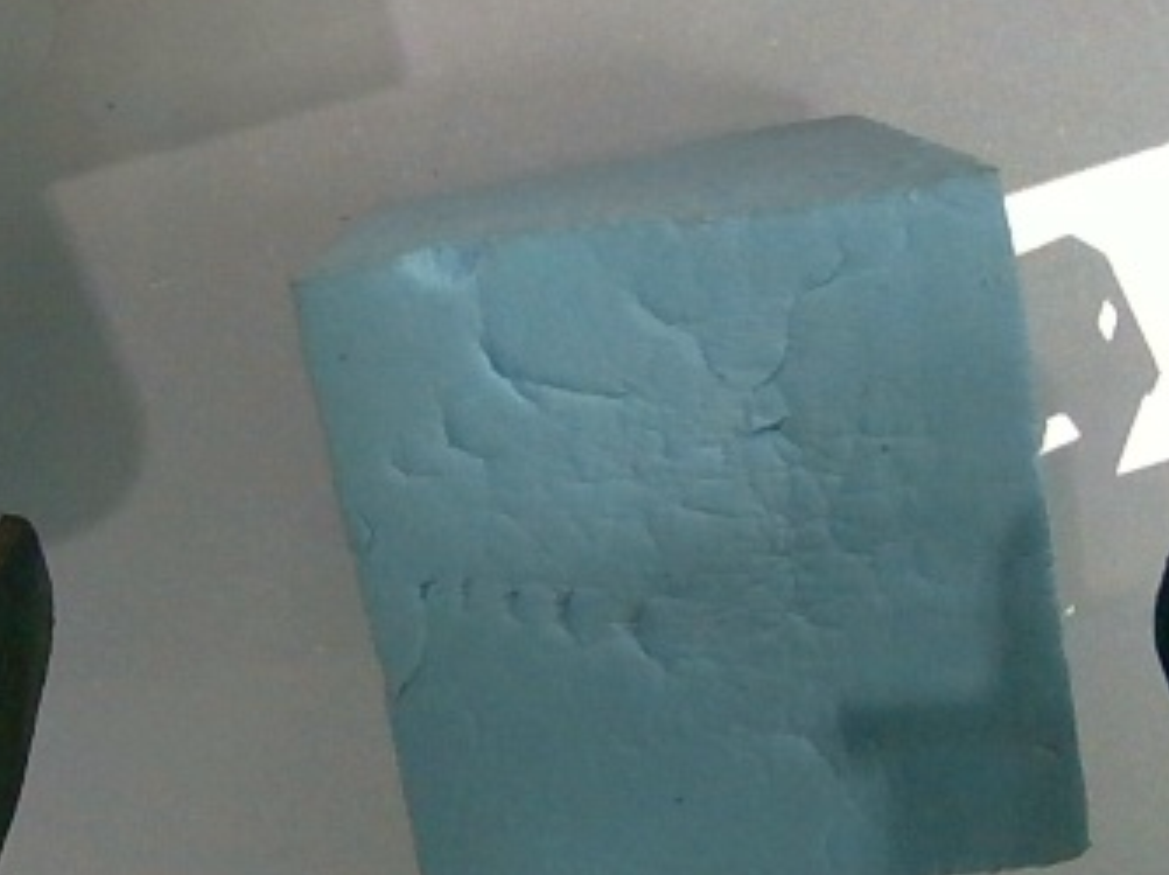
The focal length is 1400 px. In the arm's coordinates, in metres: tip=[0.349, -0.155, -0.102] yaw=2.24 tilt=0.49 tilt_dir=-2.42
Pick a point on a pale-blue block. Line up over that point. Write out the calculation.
Pale-blue block: at (694, 540)
Going straight down, the gripper lands at: (580, 547)
Gap right in the image ≈ 0.008 m
Gap up in the image ≈ 0.001 m
Image right, in the arm's axes = (cos(yaw), sin(yaw)) = (cos(2.24), sin(2.24)) = (-0.620, 0.784)
Image up, in the arm's axes = (-sin(yaw), cos(yaw)) = (-0.784, -0.620)
Move = gap right × image right + gap up × image up = 0.008 × (-0.620, 0.784) + 0.001 × (-0.784, -0.620) = (-0.006, 0.006) m
Goal = tip + move = (0.349, -0.155) + (-0.006, 0.006) = (0.343, -0.149) m
Distance to move = √((-0.006)² + 0.006²) = 0.008 m
Lined up before moving (within 0.02 m)? 0.008 < 0.02, so yes
